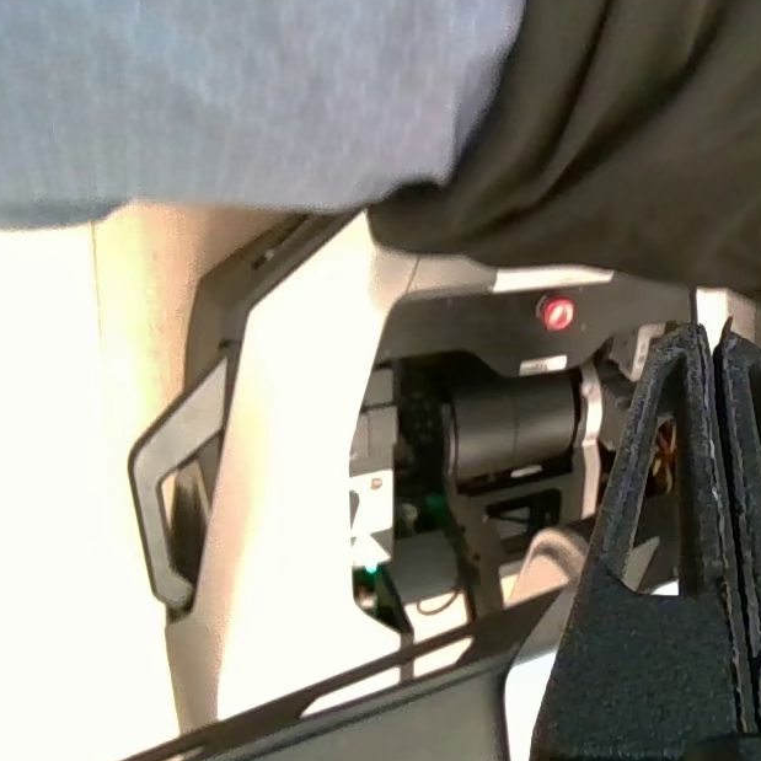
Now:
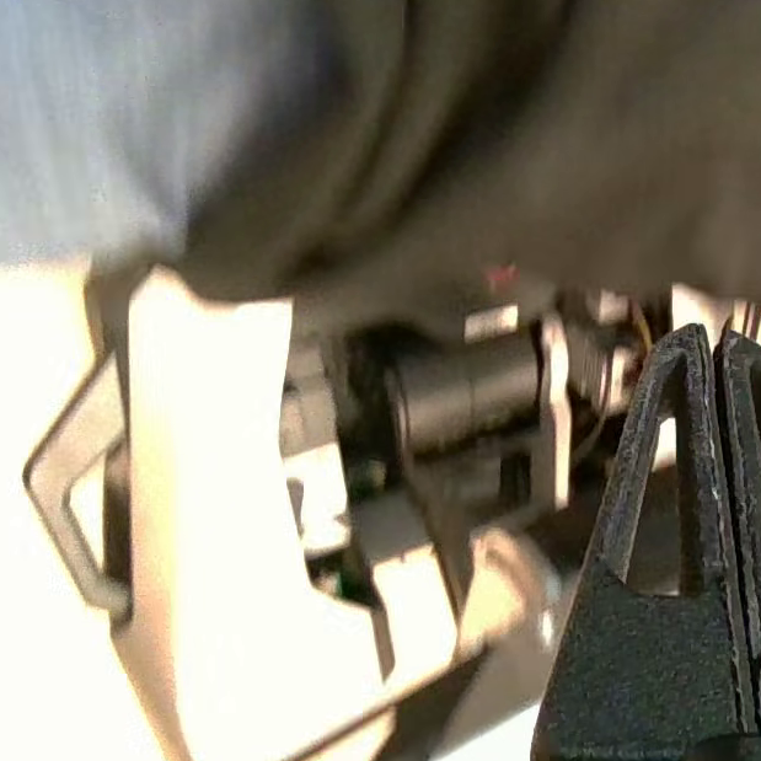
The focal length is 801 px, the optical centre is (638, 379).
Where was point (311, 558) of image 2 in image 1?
[357, 572]
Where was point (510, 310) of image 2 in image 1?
[559, 359]
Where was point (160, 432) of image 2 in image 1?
[253, 424]
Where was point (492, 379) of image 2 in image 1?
[534, 420]
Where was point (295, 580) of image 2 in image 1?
[341, 590]
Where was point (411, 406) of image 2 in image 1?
[461, 439]
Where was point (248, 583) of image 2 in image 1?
[301, 584]
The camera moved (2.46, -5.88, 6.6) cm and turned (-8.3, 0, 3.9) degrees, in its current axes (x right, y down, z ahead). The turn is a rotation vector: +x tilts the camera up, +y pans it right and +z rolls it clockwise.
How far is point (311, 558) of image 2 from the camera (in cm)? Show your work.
Same point in image 1: (357, 572)
Lens distortion: small
Corrected for the turn = (357, 572) rotated by (8.3, 0, -3.9) degrees = (374, 471)
Parallax in y = 471 − 558 = -87 px
Pixels from centre = 471 − 379 = 92 px
Depth = (focal length × move down − pixels from centre × move ahead) / parallax = (801 × (-5.88) − 92 × 6.6) / (-87) = (-4709.88 − 607.2) / (-87) = -5317.08 / (-87) = 61.1 cm
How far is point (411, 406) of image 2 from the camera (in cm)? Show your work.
Same point in image 1: (461, 439)
Lens distortion: small
Corrected for the turn = (461, 439) rotated by (8.3, 0, -3.9) degrees = (462, 335)
Parallax in y = 335 − 406 = -71 px
Pixels from centre = 335 − 379 = -44 px
Depth = (focal length × move down − pixels from centre × move ahead) / parallax = (801 × (-5.88) − (-44) × 6.6) / (-71) = (-4709.88 − (-290.4)) / (-71) = -4419.48 / (-71) = 62.2 cm
